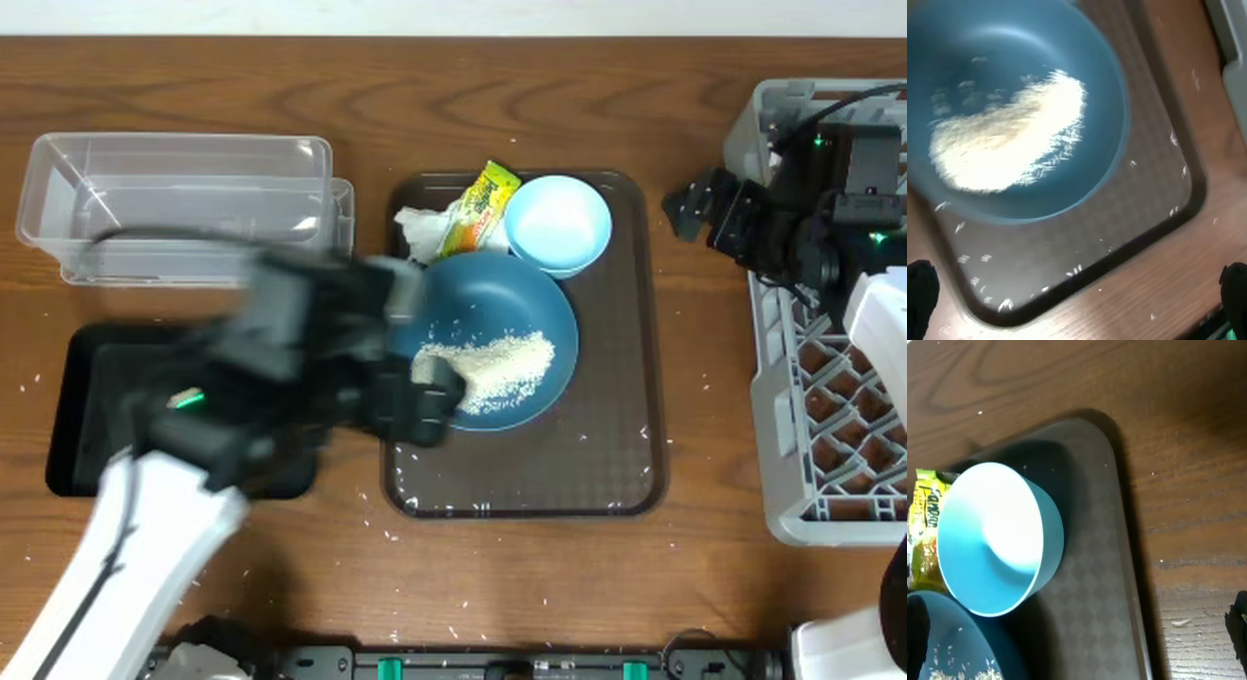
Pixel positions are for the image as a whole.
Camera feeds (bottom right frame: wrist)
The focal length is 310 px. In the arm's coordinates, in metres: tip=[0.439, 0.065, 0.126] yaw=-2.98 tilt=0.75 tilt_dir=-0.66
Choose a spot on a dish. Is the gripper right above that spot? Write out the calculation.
Dish: at (1002, 544)
Spot straight below the gripper: (1180, 576)
Gap right in the picture: about -0.161 m
Gap up in the picture: about 0.019 m
Picture right, in the arm's axes = (cos(yaw), sin(yaw)) = (cos(-2.98), sin(-2.98)) = (-0.987, -0.161)
Picture up, in the arm's axes = (-sin(yaw), cos(yaw)) = (0.161, -0.987)
Move = gap right * picture right + gap up * picture up = -0.161 * (-0.987, -0.161) + 0.019 * (0.161, -0.987) = (0.162, 0.007) m
Goal = tip + move = (0.439, 0.065) + (0.162, 0.007) = (0.601, 0.072) m
Length of the move = sqrt(0.162^2 + 0.007^2) = 0.162 m
Lined up (within 0.02 m)? 0.162 >= 0.02, so no
